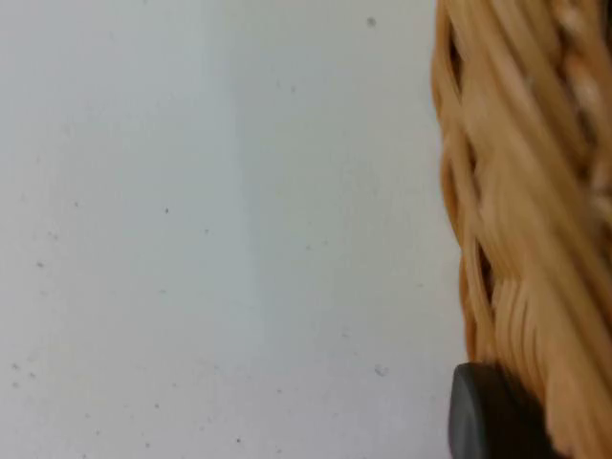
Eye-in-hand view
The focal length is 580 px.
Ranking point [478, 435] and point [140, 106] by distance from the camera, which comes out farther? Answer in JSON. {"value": "point [140, 106]"}
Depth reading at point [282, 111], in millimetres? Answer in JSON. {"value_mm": 132}
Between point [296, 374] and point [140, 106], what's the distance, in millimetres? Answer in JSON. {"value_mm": 67}
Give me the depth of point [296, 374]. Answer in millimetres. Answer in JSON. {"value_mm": 131}
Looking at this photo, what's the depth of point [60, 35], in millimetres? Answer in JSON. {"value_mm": 123}
